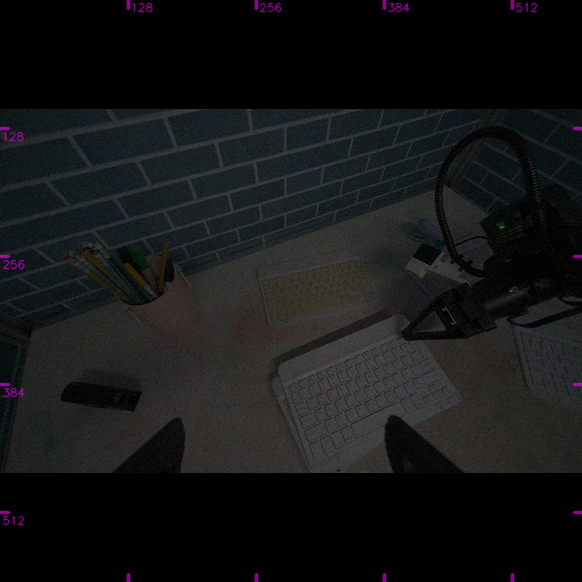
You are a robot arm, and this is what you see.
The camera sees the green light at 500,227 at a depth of 24.3 cm.
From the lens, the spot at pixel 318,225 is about 56.5 cm away.
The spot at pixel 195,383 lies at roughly 35.5 cm from the camera.
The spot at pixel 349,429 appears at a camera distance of 31.4 cm.
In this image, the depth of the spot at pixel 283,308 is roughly 41.9 cm.
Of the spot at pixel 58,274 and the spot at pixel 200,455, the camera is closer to the spot at pixel 200,455.
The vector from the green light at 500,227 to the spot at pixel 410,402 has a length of 25.3 cm.
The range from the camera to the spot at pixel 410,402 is 32.6 cm.
